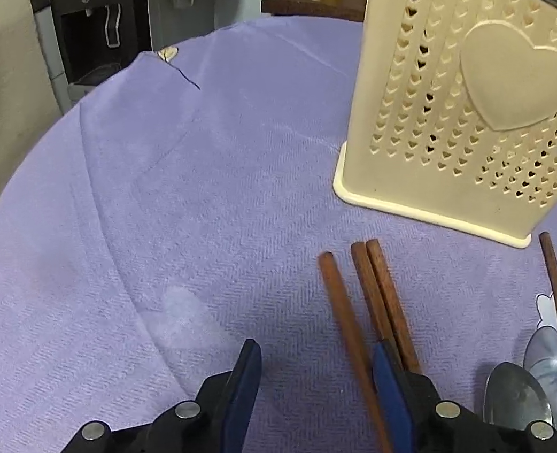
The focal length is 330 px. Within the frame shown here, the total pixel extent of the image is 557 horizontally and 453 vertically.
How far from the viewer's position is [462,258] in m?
0.158

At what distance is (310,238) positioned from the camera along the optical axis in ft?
0.542

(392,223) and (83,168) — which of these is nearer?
(392,223)

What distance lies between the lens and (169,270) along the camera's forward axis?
152 millimetres

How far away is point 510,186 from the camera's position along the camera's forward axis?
139mm

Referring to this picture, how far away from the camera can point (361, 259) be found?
15.3cm

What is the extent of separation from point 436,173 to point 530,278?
88 mm

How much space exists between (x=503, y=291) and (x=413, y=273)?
5.6 cm

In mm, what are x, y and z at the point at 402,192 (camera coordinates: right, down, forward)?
(66, -20, 169)

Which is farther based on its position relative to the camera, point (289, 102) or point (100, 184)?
point (289, 102)

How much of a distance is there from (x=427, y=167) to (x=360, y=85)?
5.4cm

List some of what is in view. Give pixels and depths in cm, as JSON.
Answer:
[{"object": "trio", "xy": [359, 339], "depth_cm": 12.8}]

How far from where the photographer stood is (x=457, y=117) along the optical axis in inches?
4.90

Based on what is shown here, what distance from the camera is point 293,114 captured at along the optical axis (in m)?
0.237

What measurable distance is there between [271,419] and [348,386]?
34mm

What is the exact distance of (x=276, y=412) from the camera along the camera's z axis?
0.366 ft

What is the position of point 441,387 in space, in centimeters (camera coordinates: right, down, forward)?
(6.9, 6.8, 11.5)

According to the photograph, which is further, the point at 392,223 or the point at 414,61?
the point at 392,223
